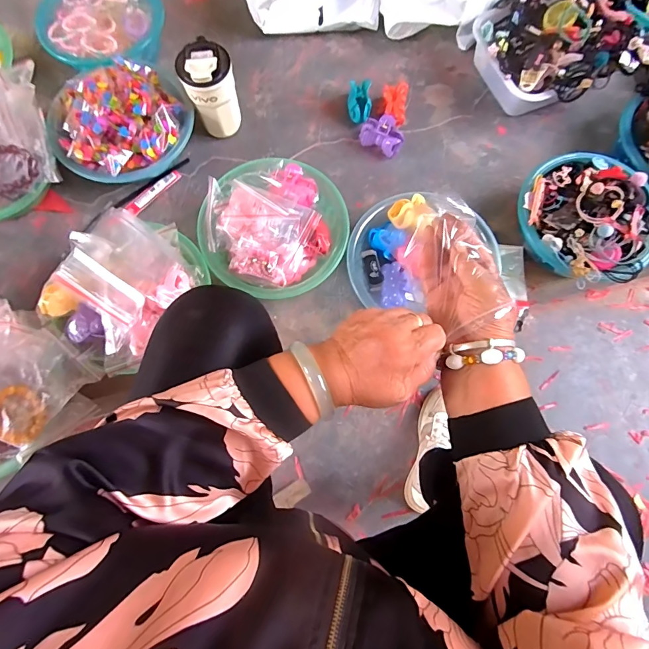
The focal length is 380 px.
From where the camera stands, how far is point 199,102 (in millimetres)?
636

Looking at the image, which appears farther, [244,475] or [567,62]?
[567,62]

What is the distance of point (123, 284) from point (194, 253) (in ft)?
0.38

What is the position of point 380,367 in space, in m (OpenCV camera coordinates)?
(0.045, 0.034, 0.305)

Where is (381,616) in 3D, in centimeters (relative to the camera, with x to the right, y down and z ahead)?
(3.2, 16.3, 21.2)

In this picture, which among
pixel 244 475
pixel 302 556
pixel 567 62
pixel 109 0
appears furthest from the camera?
pixel 109 0

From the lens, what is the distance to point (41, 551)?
215mm

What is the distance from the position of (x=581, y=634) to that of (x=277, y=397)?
248 millimetres

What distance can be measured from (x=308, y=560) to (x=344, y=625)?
44mm

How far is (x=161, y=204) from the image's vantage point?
2.295ft

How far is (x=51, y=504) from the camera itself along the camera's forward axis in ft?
0.78

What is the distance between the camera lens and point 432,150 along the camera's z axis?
29.07 inches

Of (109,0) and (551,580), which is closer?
(551,580)

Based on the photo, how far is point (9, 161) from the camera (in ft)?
1.97

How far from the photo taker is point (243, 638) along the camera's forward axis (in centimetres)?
19.5

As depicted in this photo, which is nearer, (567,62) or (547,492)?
(547,492)

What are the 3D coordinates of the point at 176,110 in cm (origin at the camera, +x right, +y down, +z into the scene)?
(-25.6, -36.9, 65.6)

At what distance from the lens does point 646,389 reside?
0.83m

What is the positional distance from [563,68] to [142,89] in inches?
28.13

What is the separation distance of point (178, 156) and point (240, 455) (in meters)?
0.59

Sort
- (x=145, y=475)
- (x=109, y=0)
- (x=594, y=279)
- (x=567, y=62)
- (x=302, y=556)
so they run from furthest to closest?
(x=109, y=0) > (x=567, y=62) > (x=594, y=279) > (x=145, y=475) > (x=302, y=556)

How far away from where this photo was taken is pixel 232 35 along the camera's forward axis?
77.9 cm

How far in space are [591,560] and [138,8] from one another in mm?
1020
